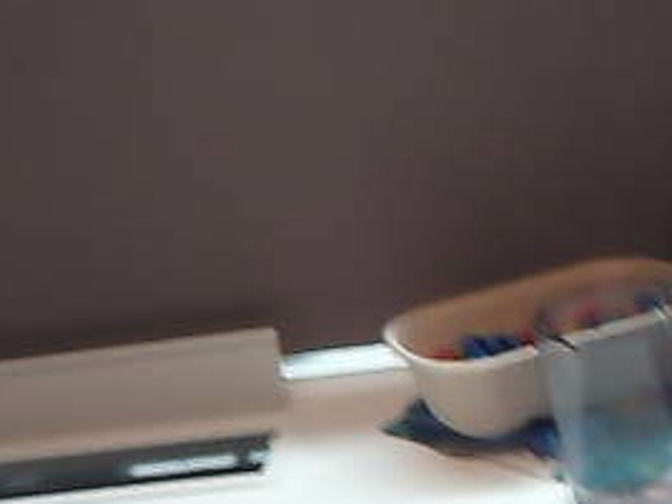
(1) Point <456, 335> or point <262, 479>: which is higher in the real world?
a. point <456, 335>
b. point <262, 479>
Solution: a. point <456, 335>
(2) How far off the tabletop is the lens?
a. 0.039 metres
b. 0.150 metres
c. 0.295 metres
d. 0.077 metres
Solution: c. 0.295 metres
